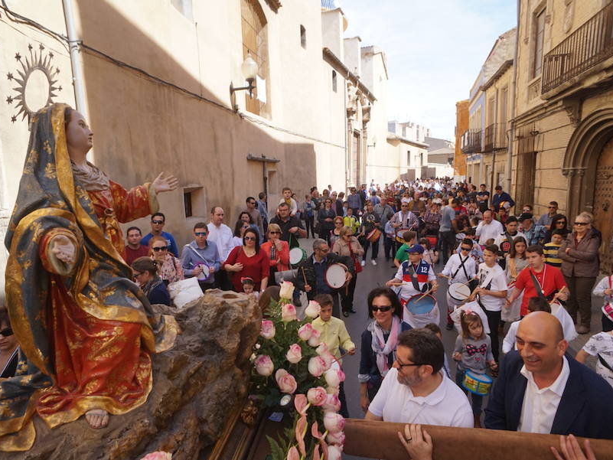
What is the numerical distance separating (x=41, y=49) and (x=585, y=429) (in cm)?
633

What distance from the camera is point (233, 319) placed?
7.21 feet

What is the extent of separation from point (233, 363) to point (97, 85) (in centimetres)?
531

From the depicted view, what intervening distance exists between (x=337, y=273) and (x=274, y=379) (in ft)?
12.0

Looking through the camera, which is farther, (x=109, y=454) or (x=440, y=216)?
(x=440, y=216)

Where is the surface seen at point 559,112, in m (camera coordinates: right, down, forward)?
(7.23, -3.37, 11.08)

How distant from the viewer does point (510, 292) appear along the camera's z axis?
5.49 metres

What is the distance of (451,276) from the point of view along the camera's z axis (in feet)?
19.4

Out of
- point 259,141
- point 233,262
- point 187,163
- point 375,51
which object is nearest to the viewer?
point 233,262

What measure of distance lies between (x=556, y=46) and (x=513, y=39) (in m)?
12.5

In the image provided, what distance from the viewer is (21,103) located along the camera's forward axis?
433 centimetres

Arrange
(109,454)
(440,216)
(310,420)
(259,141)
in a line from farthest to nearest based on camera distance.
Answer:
(259,141), (440,216), (310,420), (109,454)

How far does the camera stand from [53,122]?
6.27ft

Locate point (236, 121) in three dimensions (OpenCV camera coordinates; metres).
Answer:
(-2.03, -3.16, 11.03)

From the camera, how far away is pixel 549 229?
7952 mm

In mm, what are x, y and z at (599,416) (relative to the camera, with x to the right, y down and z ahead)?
(1518, 968, 2016)

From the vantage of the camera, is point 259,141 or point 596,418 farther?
point 259,141

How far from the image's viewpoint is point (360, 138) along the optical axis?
30.7 m

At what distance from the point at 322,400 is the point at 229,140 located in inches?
378

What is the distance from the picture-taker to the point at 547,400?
2.16m

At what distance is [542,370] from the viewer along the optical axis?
84.2 inches

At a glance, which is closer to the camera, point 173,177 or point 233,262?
point 173,177

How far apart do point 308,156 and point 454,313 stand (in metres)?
14.4
